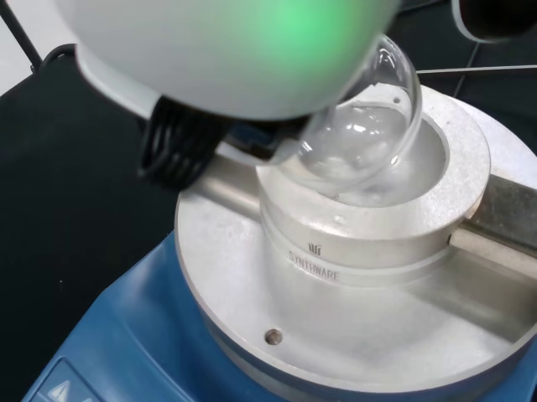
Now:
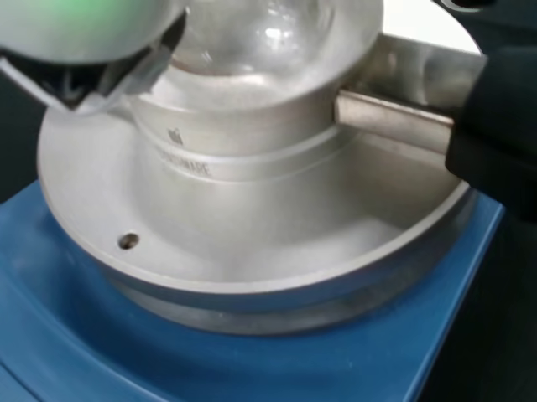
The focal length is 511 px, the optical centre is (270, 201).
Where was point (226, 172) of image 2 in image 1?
[353, 279]
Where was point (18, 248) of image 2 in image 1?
[137, 322]
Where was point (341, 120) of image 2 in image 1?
[454, 244]
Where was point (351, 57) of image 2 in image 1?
[471, 198]
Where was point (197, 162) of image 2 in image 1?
[330, 270]
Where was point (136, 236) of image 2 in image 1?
[279, 333]
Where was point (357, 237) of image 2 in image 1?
[471, 346]
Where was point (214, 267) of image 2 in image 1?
[352, 366]
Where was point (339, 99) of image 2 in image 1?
[458, 229]
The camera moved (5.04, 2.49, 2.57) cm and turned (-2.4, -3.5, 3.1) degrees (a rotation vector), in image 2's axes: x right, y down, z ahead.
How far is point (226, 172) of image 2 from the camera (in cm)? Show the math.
In image 1: (353, 279)
Lens distortion: small
Corrected for the turn = (353, 279) rotated by (2.4, 3.5, -3.1) degrees = (388, 253)
Parallax in x = 388 - 226 = 162 px
Pixels from centre = 388 - 270 = 118 px
Depth = (focal length * move right - pixels from centre * move ahead) / parallax = (511 * 5.04 - 118 * 2.57) / 162 = (2575.44 - 303.26) / 162 = 2272.18 / 162 = 14.0 cm
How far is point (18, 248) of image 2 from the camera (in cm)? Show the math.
In image 1: (137, 322)
Lens distortion: small
Corrected for the turn = (137, 322) rotated by (2.4, 3.5, -3.1) degrees = (177, 304)
Parallax in x = 177 - 18 = 159 px
Pixels from centre = 177 - 270 = -93 px
Depth = (focal length * move right - pixels from centre * move ahead) / parallax = (511 * 5.04 - (-93) * 2.57) / 159 = (2575.44 - (-239.01)) / 159 = 2814.45 / 159 = 17.7 cm
